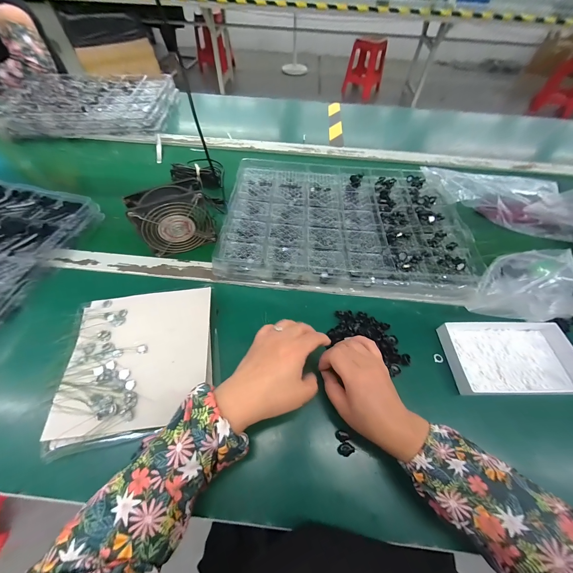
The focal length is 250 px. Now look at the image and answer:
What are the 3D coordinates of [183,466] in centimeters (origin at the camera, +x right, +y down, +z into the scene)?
(-8.8, 15.4, 21.0)

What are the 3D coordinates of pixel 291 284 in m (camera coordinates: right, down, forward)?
(0.009, -0.004, 0.433)

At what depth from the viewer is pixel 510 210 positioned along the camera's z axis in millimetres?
540

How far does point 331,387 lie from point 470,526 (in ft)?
0.550

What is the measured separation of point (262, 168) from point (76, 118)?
57.2 cm

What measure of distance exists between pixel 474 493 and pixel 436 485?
0.033 metres

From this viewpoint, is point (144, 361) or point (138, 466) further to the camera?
point (144, 361)

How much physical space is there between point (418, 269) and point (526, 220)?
0.336 m

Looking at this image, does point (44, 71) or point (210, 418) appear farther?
point (44, 71)

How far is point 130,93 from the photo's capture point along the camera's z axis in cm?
77.5

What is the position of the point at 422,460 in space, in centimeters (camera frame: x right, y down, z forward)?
(13.7, 17.7, 24.9)

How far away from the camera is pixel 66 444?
0.290m

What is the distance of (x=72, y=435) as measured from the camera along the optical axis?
291mm

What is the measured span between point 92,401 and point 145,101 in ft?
2.780

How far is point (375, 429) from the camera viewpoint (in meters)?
0.262

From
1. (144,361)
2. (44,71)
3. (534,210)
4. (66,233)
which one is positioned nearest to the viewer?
(144,361)

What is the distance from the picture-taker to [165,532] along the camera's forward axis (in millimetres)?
205

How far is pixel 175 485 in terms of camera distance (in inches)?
8.05

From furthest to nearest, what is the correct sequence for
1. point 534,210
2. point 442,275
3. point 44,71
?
point 44,71, point 534,210, point 442,275

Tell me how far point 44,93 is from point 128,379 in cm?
101.4

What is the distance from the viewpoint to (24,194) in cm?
49.3

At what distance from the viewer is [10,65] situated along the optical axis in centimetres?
82.0

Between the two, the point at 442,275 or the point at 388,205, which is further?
the point at 388,205
